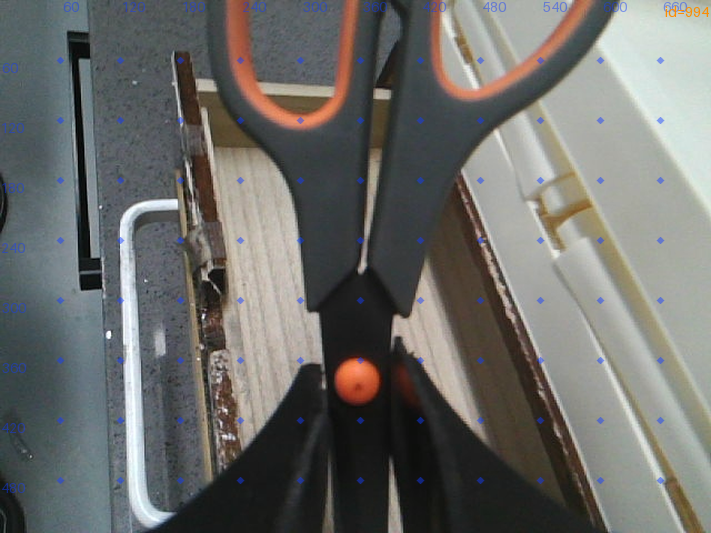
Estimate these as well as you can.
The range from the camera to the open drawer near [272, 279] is 12.8 in.
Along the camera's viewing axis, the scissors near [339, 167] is 3.5 in out.
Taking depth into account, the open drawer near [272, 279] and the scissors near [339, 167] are 9.5 in apart.
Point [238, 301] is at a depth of 12.2 in.
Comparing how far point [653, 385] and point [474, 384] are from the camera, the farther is point [474, 384].
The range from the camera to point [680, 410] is 7.8 in.
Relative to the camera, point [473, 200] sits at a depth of 11.9 in.
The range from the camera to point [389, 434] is 4.3 in.
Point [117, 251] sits 16.7 in from the camera.
